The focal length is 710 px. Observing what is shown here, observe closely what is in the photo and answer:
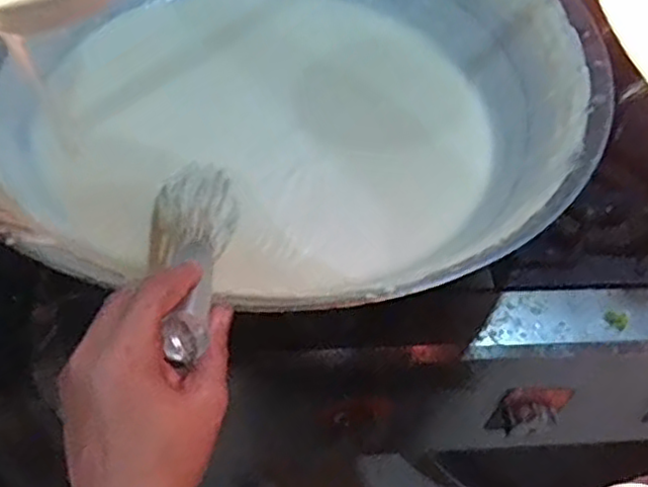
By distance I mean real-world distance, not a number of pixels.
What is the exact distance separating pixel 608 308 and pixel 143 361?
45.2 cm

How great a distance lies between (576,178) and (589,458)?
435mm

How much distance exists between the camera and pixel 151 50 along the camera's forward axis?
0.729 meters

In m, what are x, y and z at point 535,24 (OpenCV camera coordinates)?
(0.197, -0.201, 0.669)

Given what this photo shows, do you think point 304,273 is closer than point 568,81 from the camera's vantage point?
Yes

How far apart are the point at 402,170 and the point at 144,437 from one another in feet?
1.239

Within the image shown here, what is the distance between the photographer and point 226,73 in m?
0.725

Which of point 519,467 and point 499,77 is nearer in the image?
point 499,77

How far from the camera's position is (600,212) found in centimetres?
67.4

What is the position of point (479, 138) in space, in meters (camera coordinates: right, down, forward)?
(0.142, -0.095, 0.651)

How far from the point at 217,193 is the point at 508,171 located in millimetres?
246

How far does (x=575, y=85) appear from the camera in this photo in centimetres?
61.1

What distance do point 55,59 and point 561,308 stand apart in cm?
53.1

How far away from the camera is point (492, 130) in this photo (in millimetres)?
654

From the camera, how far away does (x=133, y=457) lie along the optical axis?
32.4 centimetres

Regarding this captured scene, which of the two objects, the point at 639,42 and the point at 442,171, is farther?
the point at 442,171

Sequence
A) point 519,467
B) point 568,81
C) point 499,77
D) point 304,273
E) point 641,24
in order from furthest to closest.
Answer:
point 519,467, point 499,77, point 568,81, point 304,273, point 641,24

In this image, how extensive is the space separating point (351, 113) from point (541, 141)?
0.581 ft

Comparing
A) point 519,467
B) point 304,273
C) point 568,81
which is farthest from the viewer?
point 519,467

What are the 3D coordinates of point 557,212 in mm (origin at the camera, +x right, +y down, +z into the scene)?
(165, -22, 498)

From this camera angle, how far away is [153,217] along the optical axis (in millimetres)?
577

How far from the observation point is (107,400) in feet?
1.072

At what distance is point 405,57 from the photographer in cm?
72.6
